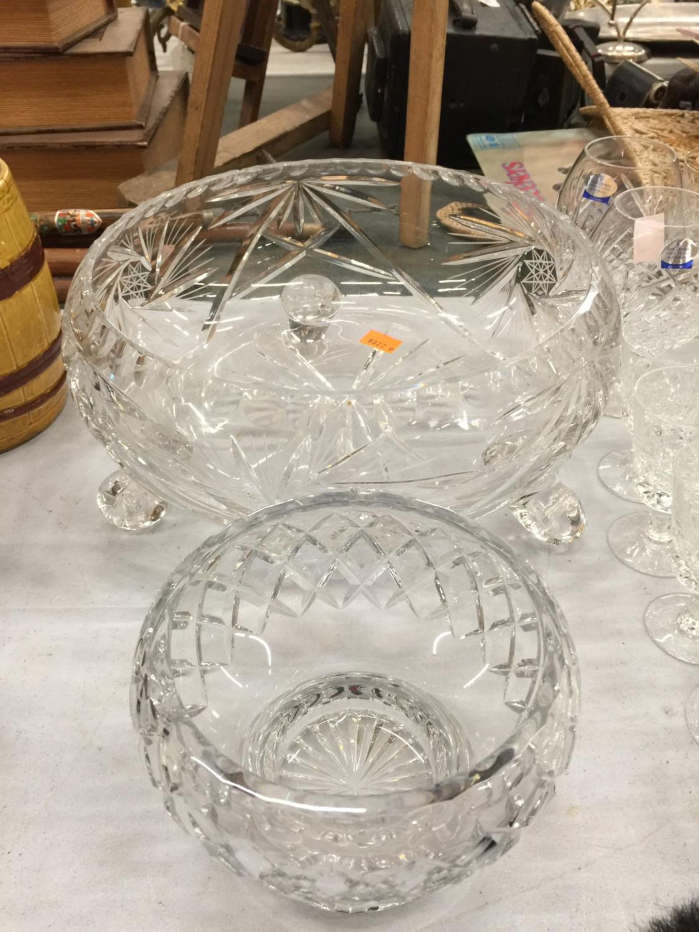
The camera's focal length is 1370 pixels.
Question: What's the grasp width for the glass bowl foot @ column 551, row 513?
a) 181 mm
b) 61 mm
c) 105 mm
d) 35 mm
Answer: d

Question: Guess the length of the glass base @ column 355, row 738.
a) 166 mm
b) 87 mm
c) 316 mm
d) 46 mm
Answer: b

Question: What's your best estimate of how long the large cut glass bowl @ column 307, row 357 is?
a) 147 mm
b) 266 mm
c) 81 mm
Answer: b

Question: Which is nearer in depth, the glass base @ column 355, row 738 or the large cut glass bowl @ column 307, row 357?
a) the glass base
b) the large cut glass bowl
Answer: a

